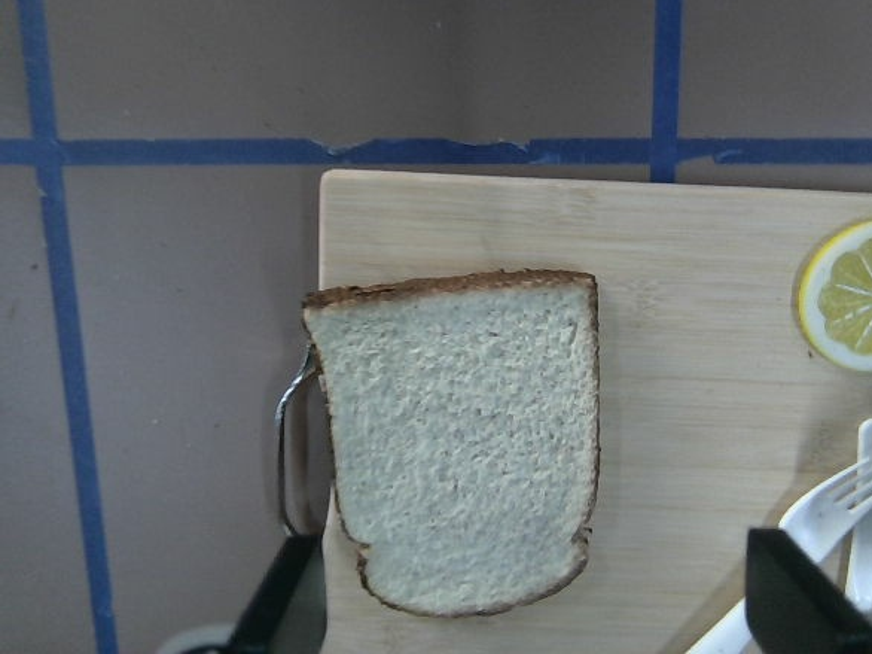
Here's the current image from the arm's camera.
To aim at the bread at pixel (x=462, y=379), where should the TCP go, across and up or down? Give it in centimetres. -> 1.8 to the left, 2.1 up
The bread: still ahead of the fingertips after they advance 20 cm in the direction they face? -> no
